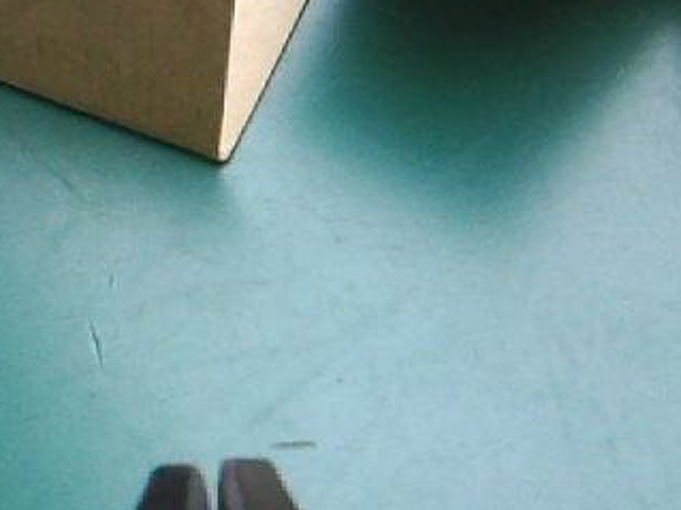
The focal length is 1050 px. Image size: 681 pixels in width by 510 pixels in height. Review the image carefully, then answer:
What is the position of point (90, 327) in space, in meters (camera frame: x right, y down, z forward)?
(-0.059, 0.017, 0.246)

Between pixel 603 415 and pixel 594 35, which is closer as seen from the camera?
pixel 603 415

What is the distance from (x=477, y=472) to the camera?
0.24 m

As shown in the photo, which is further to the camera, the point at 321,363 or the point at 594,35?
the point at 594,35

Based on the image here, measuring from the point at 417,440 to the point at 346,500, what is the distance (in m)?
0.02

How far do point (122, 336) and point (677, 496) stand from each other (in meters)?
0.13

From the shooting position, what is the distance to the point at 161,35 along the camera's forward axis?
23.7 cm

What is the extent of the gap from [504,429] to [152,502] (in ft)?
0.49

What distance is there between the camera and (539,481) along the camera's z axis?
23.8 cm

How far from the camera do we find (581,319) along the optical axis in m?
0.26

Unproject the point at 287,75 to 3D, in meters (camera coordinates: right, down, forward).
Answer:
(-0.014, -0.048, 0.280)

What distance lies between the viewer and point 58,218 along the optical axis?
10.14 inches

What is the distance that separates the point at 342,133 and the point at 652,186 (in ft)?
0.25

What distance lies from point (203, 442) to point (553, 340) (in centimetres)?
8.4

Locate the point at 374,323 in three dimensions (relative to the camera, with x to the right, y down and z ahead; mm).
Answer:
(8, 16, 252)

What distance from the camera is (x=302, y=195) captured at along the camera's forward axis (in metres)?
0.27

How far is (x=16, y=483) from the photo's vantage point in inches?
9.00

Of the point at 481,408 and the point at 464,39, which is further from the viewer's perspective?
the point at 464,39

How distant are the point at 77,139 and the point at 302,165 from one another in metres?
0.06

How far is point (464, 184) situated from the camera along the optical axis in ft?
0.88

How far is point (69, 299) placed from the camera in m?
0.25
